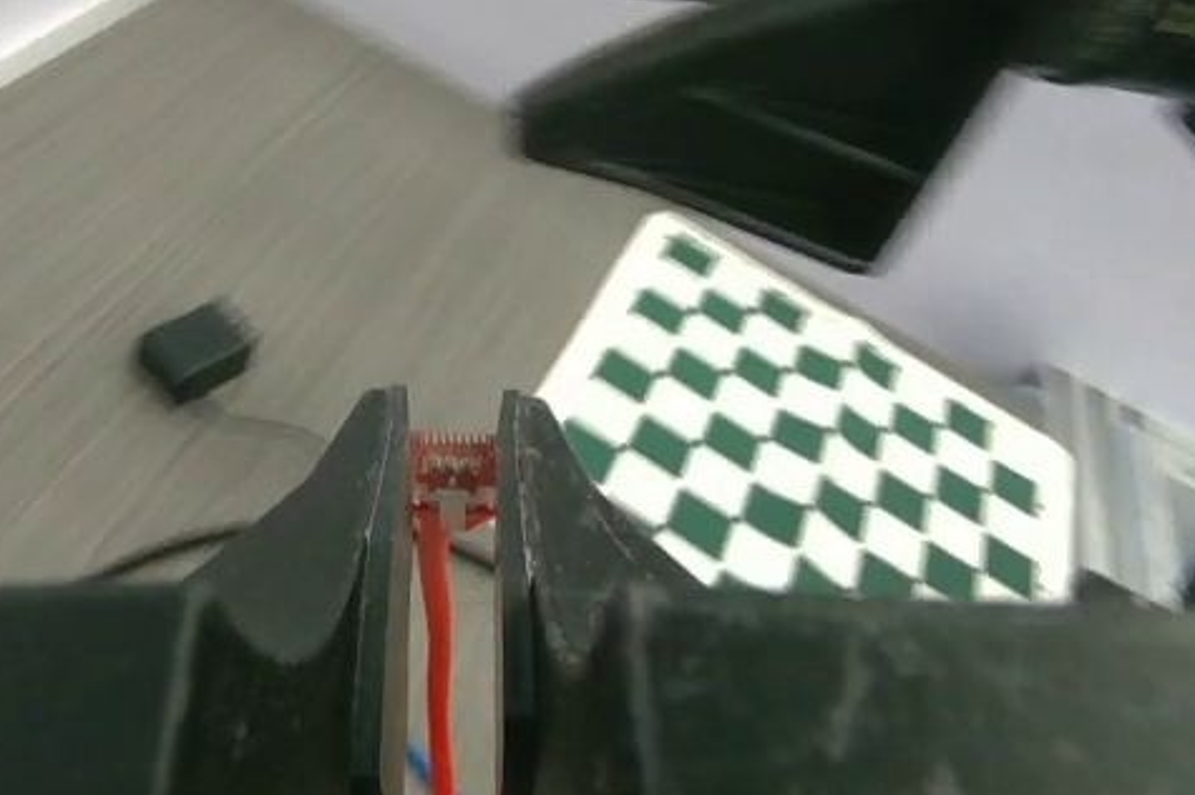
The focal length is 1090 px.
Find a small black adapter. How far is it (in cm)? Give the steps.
Position in the image: (194, 348)
Edges: (148, 376), (247, 326)
Size in the image = sqrt((247 - 148)^2 + (376 - 326)^2) = 111 px
True size: about 5.4 cm
Depth = focal length * true size / size in the image = 1090 * 5.4 / 111 = 53.0 cm
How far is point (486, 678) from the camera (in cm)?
48.7
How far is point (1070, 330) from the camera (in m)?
0.81
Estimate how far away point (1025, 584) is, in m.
0.65
